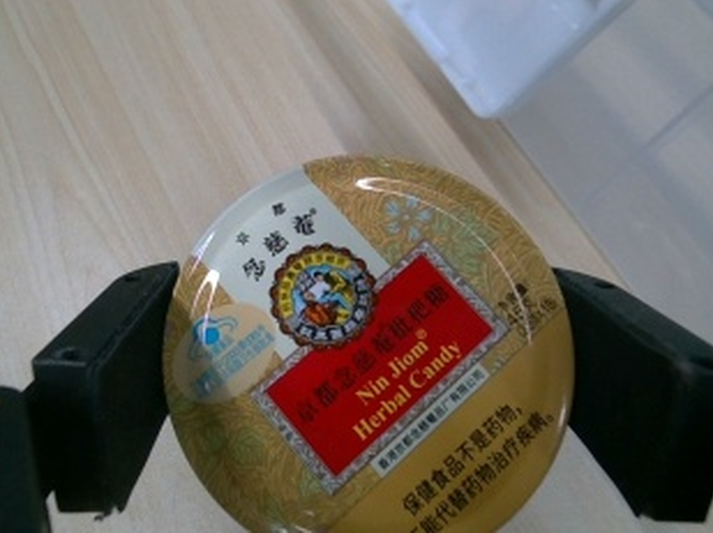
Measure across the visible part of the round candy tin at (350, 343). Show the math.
Actual size ≈ 6.0 cm
Edges: (167, 343), (571, 343)
Size in pixels = 571 − 167 = 404 px
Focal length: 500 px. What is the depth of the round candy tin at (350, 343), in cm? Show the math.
Depth = focal length × actual size / size in pixels = 500 × 6.0 / 404 = 7.4 cm
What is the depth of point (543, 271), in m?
0.076
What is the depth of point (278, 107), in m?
0.208
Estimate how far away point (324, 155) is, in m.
0.200
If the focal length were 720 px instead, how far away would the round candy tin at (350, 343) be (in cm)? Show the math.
Depth = focal length × actual size / size in pixels = 720 × 6.0 / 404 = 10.7 cm
